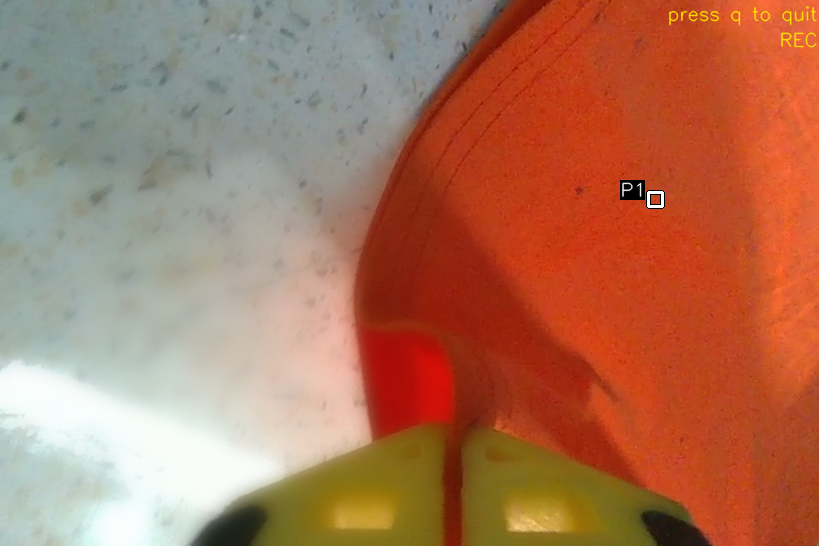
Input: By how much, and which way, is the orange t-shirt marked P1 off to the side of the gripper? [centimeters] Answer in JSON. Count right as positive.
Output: {"right_cm": 7.8}
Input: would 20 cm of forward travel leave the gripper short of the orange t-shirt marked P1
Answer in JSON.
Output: {"estimate": false}
